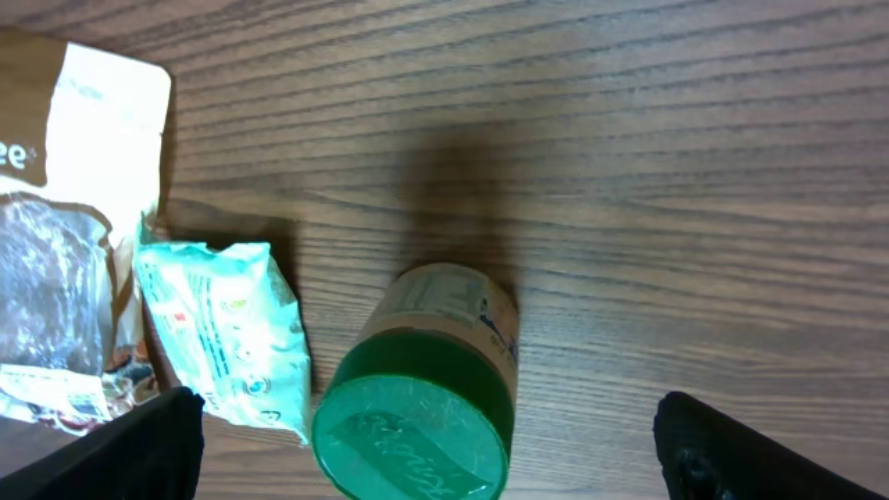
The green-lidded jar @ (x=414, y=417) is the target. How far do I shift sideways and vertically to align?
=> 0.008 m to the left / 0.032 m down
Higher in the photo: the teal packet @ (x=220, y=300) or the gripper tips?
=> the teal packet @ (x=220, y=300)
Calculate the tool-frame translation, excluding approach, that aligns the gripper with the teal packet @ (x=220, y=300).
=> 0.098 m to the left / 0.032 m down
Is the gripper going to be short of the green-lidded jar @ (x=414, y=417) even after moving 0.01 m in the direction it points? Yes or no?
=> yes
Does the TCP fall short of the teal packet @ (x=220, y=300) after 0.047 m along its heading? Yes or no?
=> yes
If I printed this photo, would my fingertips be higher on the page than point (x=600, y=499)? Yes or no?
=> yes
